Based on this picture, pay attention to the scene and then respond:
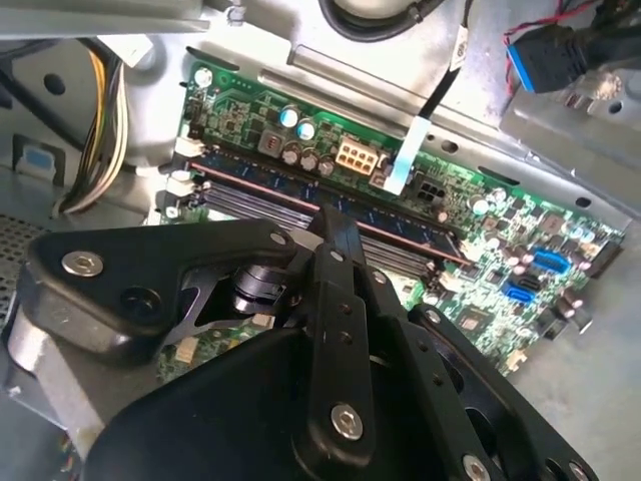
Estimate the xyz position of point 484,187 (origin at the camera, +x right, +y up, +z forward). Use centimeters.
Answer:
(8.5, 2.7, 20.5)

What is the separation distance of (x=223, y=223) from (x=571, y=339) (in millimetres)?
224

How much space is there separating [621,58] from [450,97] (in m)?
0.081

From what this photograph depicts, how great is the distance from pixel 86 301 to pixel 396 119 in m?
0.171

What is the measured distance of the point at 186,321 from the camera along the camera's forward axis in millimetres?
92

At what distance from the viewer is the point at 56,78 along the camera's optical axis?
0.192 metres

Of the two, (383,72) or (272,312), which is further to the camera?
(383,72)

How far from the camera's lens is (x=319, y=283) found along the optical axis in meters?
0.098

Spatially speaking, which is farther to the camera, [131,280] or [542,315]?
[542,315]

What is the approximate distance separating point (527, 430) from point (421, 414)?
29 millimetres

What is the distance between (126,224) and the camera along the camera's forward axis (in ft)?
0.694

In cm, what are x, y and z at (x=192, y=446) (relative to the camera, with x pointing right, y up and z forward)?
(-1.8, -2.9, 5.5)

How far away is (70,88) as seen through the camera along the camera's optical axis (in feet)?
0.635

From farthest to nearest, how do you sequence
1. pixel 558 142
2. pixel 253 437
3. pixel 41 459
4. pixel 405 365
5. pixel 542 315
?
pixel 542 315 > pixel 41 459 > pixel 558 142 > pixel 405 365 > pixel 253 437

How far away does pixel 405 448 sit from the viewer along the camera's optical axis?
0.228 ft

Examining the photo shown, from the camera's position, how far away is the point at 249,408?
6.6 cm

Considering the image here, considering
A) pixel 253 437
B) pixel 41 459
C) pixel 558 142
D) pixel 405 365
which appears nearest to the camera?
pixel 253 437

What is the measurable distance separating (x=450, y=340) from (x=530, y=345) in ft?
0.606

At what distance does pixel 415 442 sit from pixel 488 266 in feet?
0.586

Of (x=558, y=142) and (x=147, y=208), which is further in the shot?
(x=147, y=208)

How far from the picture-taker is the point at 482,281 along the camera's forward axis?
23.2 cm

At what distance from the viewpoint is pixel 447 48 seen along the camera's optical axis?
0.188 m

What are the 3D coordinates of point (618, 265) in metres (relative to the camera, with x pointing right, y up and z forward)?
(0.165, -0.014, 0.217)
